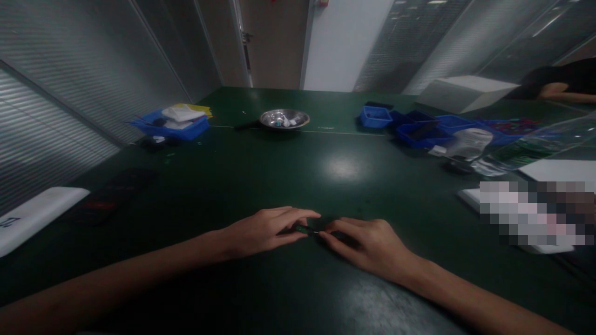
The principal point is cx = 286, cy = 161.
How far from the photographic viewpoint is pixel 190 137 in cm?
50.8

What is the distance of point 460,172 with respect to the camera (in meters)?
0.406

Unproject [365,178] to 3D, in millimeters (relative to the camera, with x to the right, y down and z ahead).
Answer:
(232, 68, 425)

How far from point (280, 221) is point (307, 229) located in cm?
7.9

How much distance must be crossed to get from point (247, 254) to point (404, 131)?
65.1 cm

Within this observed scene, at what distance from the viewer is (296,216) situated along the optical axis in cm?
22.5

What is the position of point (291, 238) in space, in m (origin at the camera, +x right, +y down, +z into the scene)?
(0.009, 0.172, 0.244)

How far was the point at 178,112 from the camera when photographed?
502mm

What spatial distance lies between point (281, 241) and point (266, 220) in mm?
62

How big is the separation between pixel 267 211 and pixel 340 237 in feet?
0.440

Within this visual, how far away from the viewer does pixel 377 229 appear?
8.39 inches

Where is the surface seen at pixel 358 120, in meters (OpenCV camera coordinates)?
(0.326, -0.245, 0.652)

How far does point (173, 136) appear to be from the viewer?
19.47 inches

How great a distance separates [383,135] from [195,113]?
717 mm

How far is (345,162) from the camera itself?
1.577 ft

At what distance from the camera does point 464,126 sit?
1.760 ft

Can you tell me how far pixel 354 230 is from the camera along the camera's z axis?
216 mm

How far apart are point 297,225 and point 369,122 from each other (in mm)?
581
